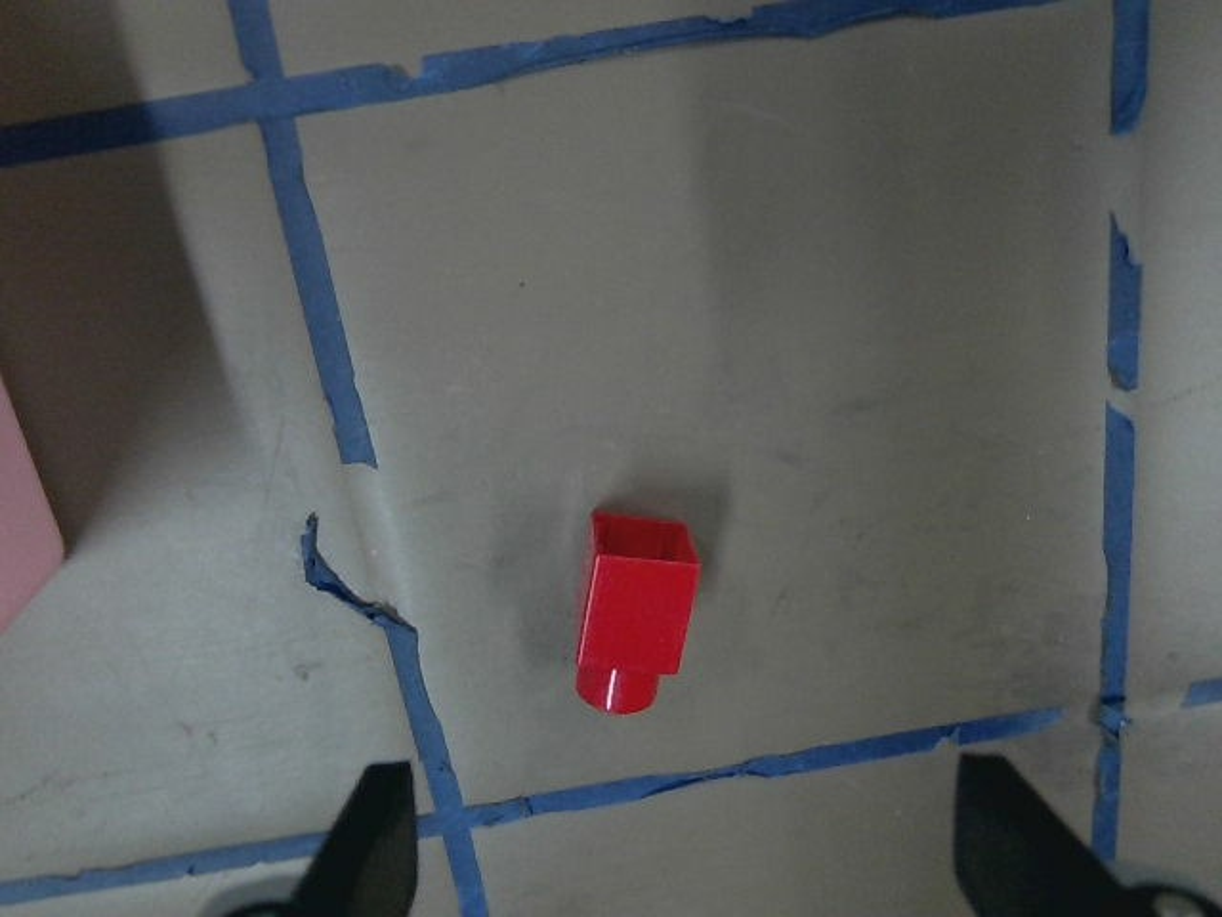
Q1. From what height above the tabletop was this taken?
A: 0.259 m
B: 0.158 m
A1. A

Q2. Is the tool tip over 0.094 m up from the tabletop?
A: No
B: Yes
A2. B

